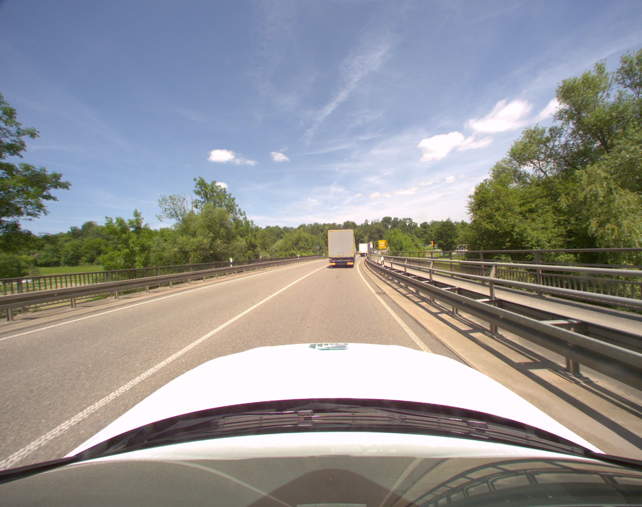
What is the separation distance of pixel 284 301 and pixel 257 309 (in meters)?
1.40

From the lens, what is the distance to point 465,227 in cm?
1752

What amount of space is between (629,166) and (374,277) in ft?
43.0

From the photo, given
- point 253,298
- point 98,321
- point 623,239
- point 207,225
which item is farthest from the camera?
point 207,225

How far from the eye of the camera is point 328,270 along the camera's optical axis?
20759 mm

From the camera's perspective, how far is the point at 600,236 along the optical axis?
9.65m

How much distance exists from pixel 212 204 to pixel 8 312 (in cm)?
2418

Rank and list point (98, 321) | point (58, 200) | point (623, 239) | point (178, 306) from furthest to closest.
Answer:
point (58, 200) > point (623, 239) > point (178, 306) > point (98, 321)

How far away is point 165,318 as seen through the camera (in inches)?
231

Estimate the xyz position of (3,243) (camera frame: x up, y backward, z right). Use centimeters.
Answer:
(50, -1379, -1849)

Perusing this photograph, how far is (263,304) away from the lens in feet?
24.3

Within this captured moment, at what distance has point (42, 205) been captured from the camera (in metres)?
12.1

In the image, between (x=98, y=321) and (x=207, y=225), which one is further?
(x=207, y=225)

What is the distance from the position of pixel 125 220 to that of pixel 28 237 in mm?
8422

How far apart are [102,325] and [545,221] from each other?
20634 mm

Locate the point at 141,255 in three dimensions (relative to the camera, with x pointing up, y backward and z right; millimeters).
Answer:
(-275, -22613, -17299)

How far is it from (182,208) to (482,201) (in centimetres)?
2520

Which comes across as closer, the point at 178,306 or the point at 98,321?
the point at 98,321

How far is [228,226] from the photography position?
1111 inches

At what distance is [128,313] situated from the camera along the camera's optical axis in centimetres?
642

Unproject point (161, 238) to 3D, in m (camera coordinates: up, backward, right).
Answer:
(1.59, -28.66, -19.60)

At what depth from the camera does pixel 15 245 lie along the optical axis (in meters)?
12.8
